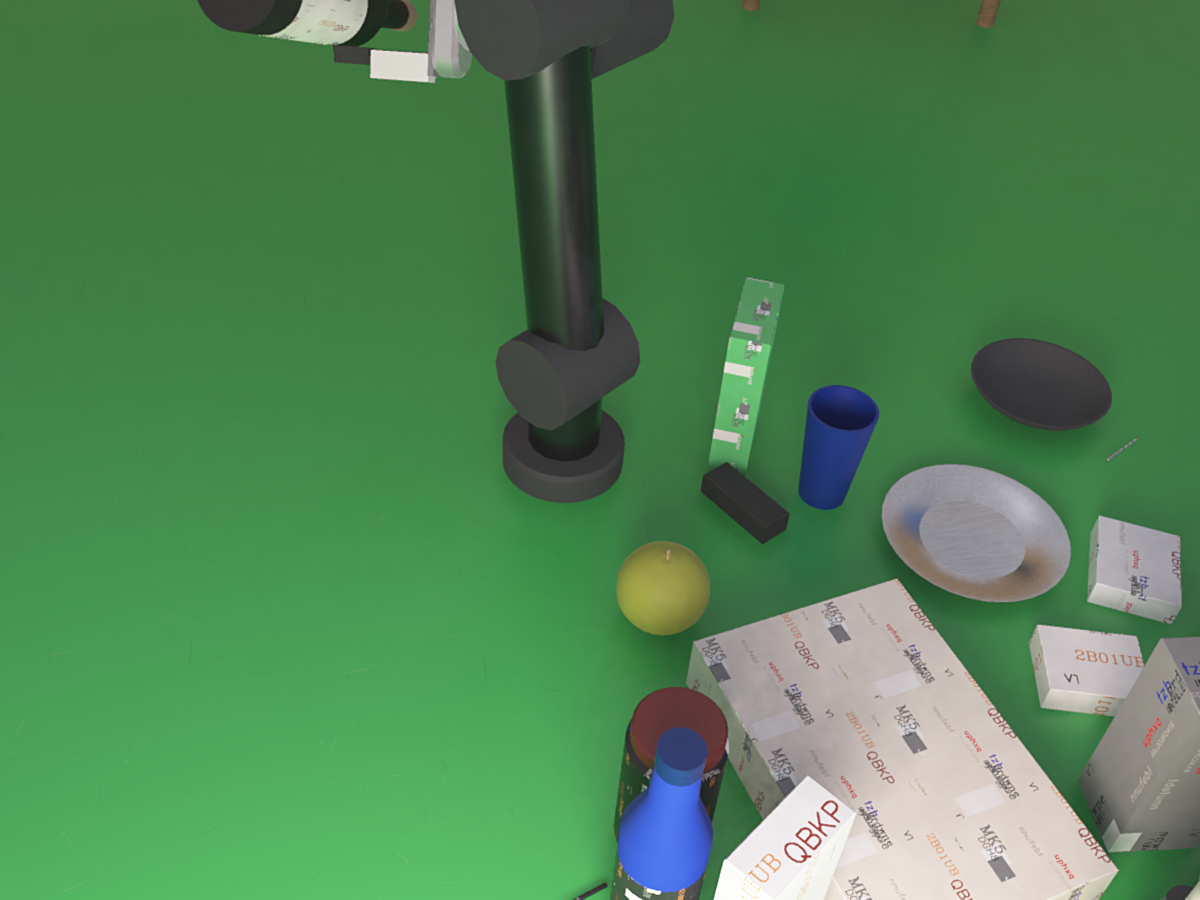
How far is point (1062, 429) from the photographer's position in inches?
51.00

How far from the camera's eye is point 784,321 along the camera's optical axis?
1440 mm

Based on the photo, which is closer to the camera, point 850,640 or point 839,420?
point 850,640

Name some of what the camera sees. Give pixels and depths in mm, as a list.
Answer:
- plate (976,533): 1211 mm

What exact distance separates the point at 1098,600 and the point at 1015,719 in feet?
0.548

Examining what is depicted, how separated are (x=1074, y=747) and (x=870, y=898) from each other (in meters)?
0.273

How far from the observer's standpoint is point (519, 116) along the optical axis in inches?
39.02

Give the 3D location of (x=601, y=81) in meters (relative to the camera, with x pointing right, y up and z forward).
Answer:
(0.002, 0.530, 1.827)

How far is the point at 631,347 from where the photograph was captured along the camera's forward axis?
3.783ft

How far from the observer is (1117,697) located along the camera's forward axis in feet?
3.452

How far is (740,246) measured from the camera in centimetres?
154.4

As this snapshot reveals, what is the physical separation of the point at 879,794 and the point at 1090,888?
158 millimetres

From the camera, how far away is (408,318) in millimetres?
1402

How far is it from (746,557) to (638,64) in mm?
968

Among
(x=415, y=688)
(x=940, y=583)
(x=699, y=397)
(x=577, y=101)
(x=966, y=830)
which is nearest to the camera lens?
(x=966, y=830)

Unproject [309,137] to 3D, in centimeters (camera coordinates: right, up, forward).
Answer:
(-38.1, 41.0, 166.5)

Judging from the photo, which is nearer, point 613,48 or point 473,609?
point 613,48

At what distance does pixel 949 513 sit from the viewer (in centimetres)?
122.8
